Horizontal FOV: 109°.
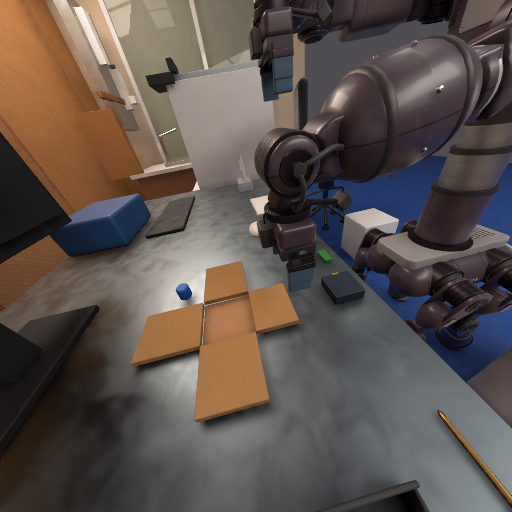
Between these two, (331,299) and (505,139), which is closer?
(331,299)

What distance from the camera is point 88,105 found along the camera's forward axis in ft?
7.18

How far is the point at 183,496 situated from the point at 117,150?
2.60 meters

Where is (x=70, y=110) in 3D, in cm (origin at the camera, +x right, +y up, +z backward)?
(-194.4, 152.5, -189.1)

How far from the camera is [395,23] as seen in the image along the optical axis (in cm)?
54.0

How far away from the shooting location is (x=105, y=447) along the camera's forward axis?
23.4cm

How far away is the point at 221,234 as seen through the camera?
67.8 centimetres

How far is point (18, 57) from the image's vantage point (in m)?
1.48

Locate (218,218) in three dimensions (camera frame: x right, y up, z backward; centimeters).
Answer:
(-16.9, 16.9, -81.2)

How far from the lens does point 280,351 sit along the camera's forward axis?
0.30 m

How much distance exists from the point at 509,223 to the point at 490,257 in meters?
1.80

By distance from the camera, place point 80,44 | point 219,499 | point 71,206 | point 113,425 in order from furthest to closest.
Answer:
1. point 80,44
2. point 71,206
3. point 113,425
4. point 219,499

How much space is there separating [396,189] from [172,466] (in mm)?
3568

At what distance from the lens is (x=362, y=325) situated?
1.021 feet

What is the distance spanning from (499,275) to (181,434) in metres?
1.08

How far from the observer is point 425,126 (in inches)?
6.96

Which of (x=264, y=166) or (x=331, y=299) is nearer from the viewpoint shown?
(x=264, y=166)

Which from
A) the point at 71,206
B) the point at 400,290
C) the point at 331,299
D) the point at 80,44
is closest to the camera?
the point at 331,299

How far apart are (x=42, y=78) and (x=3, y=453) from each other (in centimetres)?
285.5

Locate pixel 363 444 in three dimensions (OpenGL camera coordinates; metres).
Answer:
(0.120, -0.211, -0.202)

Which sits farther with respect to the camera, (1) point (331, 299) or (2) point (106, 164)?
(2) point (106, 164)

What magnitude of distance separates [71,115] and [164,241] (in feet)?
7.95

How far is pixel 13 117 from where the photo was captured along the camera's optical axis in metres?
1.33
